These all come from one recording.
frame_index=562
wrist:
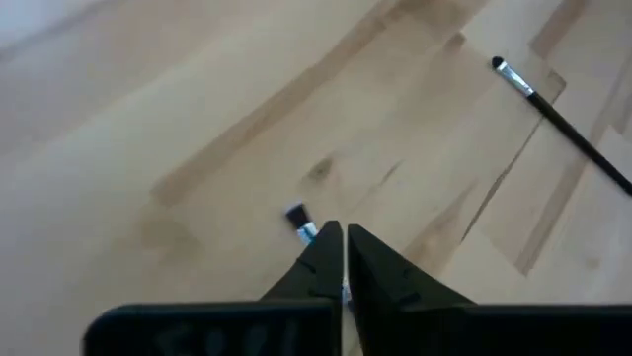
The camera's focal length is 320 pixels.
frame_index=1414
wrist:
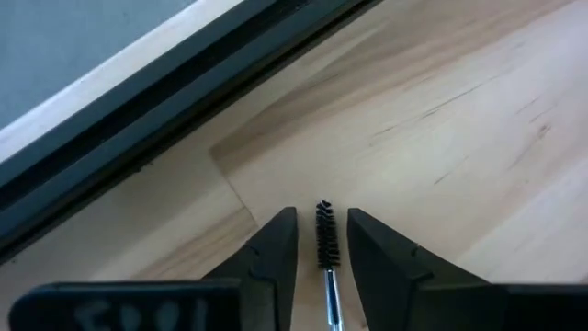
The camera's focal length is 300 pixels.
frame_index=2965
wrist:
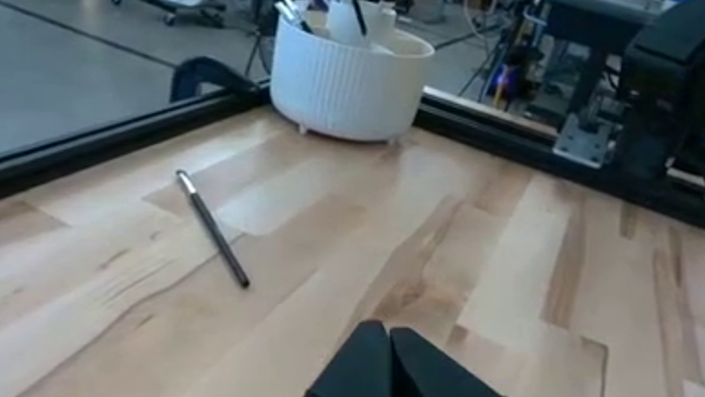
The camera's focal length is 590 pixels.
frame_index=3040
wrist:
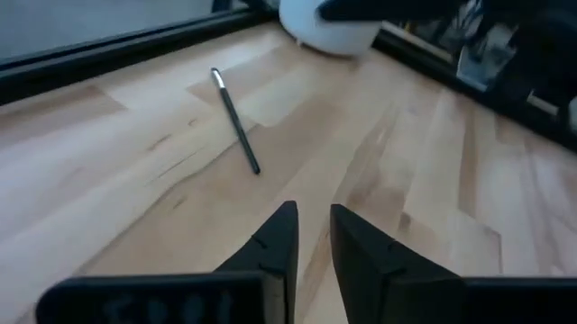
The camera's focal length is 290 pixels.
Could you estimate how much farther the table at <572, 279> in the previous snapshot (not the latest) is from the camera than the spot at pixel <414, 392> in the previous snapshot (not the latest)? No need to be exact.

~34 cm

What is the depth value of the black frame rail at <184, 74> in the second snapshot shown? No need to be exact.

~9 cm

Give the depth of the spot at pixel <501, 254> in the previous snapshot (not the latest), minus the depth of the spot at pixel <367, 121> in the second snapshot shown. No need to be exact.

33 cm

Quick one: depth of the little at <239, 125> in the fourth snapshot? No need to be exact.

~25 cm

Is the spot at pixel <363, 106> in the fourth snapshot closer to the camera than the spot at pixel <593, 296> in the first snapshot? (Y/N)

N

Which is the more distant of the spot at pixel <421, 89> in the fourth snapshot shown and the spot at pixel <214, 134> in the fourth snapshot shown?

The spot at pixel <421, 89> in the fourth snapshot shown

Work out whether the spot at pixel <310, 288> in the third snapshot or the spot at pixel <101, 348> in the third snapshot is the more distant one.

The spot at pixel <310, 288> in the third snapshot

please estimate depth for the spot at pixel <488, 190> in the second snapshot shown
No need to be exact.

~10 cm

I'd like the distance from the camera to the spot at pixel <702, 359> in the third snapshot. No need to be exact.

~36 cm

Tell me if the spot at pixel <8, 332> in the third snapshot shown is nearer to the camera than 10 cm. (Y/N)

N

